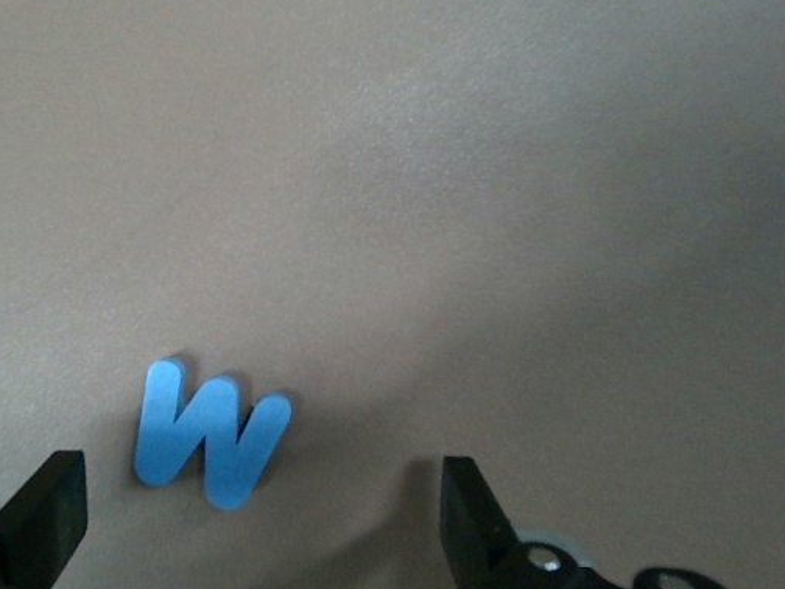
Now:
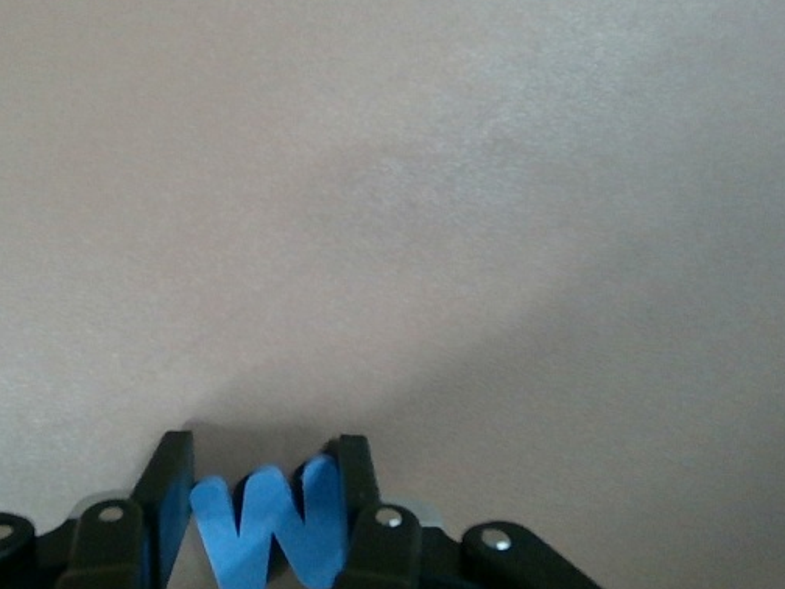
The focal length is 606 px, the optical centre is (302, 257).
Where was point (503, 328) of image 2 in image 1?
[400, 241]
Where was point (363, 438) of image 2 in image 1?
on the gripper
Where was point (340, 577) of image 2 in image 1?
on the gripper
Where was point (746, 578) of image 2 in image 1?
[635, 479]
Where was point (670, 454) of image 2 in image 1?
[565, 362]
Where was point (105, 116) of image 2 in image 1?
[4, 40]
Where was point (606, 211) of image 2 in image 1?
[503, 124]
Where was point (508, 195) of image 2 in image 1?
[405, 110]
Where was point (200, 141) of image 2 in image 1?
[98, 63]
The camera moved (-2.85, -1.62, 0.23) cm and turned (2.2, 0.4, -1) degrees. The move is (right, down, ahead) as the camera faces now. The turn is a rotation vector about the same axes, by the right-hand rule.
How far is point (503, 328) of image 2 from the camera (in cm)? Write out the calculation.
Same point in image 1: (400, 241)
Lens distortion: small
With the camera's turn undone = (400, 241) rotated by (-2.2, -0.4, 1) degrees = (396, 266)
Parallax in x = 396 - 503 = -107 px
Pixels from centre = 396 - 302 = 94 px
Depth = (focal length · move right - pixels from centre · move ahead) / parallax = (606 · (-2.85) - 94 · 0.23) / (-107) = (-1727.1 - 21.62) / (-107) = -1748.72 / (-107) = 16.3 cm
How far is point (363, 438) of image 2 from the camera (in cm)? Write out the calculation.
Same point in image 1: it moves with the camera, so can't triangulate
Depth ≈ 15.5 cm
